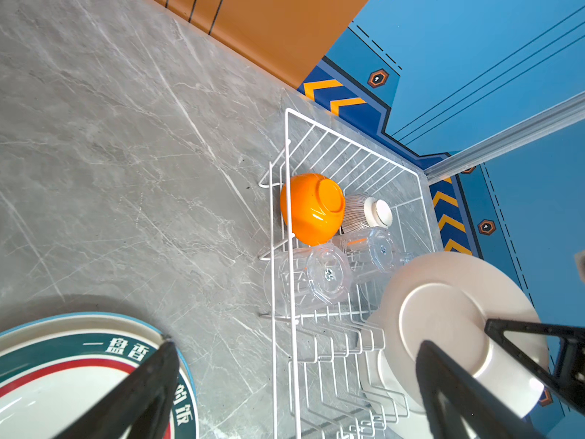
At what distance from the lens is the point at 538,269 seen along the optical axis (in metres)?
0.615

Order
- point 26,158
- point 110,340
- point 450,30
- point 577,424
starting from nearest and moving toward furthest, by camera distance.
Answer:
point 110,340
point 26,158
point 450,30
point 577,424

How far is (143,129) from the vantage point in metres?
0.321

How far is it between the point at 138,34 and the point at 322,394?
55.0 cm

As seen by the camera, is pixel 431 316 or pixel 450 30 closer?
pixel 431 316

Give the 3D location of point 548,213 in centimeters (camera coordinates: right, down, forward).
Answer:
(66.4, -1.4, 61.7)

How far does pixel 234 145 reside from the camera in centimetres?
39.7

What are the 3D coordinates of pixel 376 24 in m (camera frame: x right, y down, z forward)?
(0.156, -0.338, 0.446)

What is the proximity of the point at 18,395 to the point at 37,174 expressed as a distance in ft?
0.594

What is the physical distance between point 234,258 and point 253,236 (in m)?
0.045

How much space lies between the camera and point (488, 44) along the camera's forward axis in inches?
18.78

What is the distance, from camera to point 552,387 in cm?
21.0

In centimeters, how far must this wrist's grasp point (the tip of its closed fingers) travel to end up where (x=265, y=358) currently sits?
26.6

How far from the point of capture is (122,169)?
0.294m

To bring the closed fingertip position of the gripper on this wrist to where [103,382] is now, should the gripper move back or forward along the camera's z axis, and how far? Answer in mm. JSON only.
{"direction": "forward", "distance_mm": 127}

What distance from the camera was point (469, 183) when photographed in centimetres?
78.3

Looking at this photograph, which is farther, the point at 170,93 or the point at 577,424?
the point at 577,424

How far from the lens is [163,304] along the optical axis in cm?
27.9

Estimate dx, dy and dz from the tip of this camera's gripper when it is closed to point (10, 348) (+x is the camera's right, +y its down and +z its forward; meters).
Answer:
(-0.207, 0.039, 0.091)

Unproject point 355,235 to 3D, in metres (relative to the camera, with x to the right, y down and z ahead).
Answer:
(0.095, 0.022, 0.366)

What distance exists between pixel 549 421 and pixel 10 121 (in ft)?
3.460

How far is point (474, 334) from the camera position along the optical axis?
0.866ft

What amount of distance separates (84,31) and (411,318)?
536mm

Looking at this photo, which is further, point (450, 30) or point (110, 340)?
point (450, 30)

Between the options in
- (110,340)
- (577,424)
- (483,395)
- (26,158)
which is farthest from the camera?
(577,424)

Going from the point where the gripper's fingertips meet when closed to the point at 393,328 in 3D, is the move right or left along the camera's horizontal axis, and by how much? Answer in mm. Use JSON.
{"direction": "right", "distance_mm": 133}

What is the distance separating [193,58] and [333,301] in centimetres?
40.9
